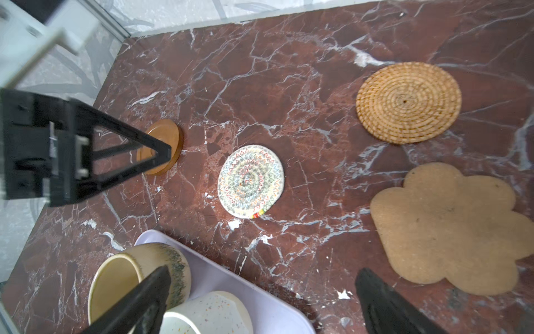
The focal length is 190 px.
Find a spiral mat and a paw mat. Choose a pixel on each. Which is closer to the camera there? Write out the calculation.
Spiral mat: pixel (250, 180), depth: about 28.2 cm
Paw mat: pixel (450, 228), depth: about 18.6 cm
Depths: 18.6 < 28.2
Closer to the camera: paw mat
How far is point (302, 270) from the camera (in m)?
0.229
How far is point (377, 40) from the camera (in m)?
0.275
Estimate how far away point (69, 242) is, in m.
0.409
